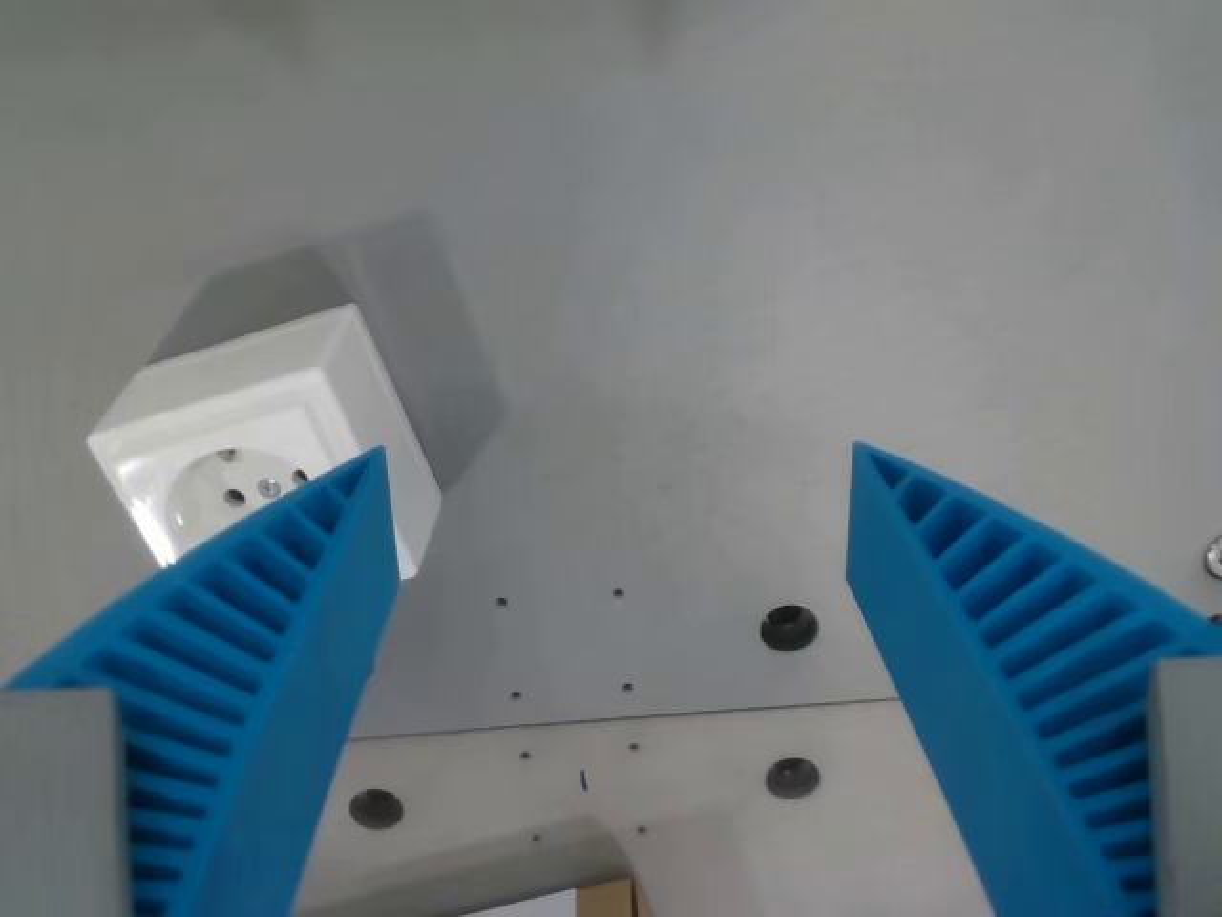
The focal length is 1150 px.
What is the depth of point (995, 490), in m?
0.342
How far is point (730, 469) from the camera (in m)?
0.337
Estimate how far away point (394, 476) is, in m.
0.301
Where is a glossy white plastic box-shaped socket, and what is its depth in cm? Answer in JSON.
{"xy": [218, 428], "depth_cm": 27.5}
